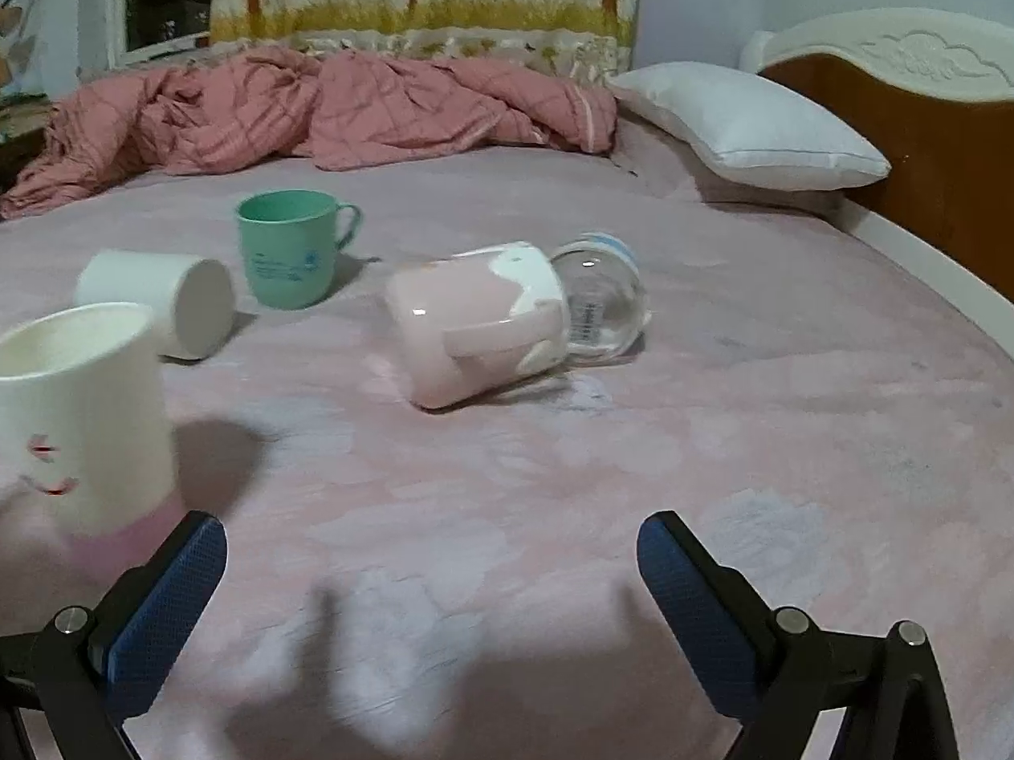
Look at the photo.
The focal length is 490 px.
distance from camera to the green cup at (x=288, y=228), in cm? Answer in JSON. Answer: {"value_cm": 37.1}
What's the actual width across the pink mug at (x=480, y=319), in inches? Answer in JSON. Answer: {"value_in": 3.7}
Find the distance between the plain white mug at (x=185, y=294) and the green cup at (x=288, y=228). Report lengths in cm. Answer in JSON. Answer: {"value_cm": 10.8}
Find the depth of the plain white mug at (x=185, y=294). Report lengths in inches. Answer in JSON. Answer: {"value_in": 11.8}
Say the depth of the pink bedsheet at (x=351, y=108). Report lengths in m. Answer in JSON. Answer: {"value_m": 1.002}
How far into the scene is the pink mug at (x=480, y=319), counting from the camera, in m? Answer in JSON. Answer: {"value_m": 0.256}
